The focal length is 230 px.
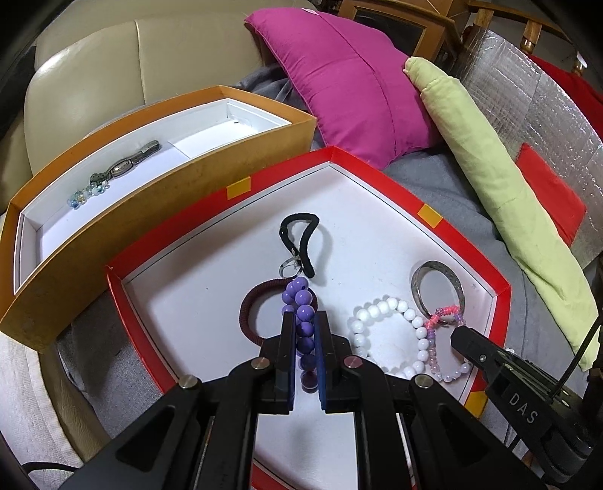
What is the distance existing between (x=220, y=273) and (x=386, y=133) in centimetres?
29.2

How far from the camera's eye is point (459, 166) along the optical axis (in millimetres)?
342

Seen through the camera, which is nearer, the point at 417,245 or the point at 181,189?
the point at 181,189

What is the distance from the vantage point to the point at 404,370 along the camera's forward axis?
0.139 m

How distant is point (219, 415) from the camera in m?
0.054

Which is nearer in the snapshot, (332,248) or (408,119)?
(332,248)

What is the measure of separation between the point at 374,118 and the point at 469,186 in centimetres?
24.1

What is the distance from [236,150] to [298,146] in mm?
80

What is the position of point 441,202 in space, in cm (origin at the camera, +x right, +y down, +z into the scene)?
(20.2, -8.1, 28.1)

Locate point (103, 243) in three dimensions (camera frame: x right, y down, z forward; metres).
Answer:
(-0.137, -0.011, 0.117)

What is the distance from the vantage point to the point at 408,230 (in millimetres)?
223

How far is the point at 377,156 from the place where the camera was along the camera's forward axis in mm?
292

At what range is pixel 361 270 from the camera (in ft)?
0.601

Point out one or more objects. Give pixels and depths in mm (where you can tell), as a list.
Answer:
- watch (128, 161): 207 mm
- white bead bracelet (381, 305)
- metal clasp (296, 259): 175 mm
- magenta cushion (347, 75): 250 mm
- purple bead bracelet (302, 305)
- red tray (467, 248): 198 mm

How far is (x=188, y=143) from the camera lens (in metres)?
0.247

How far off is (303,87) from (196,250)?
0.896 ft

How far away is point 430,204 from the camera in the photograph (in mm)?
275

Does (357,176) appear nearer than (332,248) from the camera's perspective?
No
